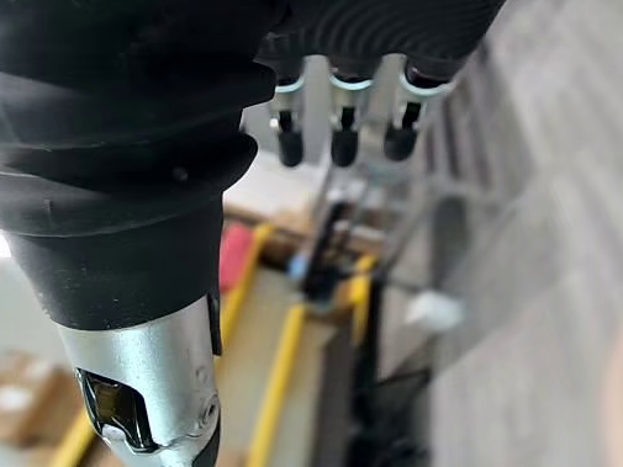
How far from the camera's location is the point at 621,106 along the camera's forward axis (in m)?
0.97

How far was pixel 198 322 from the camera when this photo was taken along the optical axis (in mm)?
64

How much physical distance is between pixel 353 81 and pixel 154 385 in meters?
0.10

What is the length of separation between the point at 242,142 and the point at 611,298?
108.5 centimetres

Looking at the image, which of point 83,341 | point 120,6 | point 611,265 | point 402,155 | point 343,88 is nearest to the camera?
point 120,6

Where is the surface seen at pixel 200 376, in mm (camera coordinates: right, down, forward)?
(-21, 27, 70)

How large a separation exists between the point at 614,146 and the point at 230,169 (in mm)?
1220

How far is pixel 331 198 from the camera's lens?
115.3cm

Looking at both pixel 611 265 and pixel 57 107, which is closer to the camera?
pixel 57 107

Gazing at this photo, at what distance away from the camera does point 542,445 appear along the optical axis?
95.7 cm

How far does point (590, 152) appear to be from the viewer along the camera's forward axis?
1047 millimetres

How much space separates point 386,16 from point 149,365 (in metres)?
0.07

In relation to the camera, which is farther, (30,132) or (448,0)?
(448,0)

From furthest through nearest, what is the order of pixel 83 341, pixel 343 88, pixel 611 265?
1. pixel 611 265
2. pixel 343 88
3. pixel 83 341

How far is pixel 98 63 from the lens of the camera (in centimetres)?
3.6

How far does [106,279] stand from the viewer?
0.171ft

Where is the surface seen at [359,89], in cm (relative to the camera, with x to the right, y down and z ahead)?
(1.6, -4.8, 12.3)

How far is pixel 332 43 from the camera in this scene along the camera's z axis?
6.7cm

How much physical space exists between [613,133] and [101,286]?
1260 millimetres

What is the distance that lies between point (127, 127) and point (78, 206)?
0.041 ft

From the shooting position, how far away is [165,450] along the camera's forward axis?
7.0 centimetres

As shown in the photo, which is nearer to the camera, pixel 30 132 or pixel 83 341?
pixel 30 132

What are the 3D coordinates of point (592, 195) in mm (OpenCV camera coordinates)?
(742, -102, 999)
